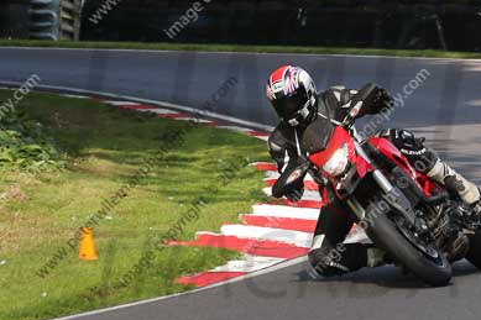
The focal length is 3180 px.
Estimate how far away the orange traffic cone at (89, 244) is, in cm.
1973.4
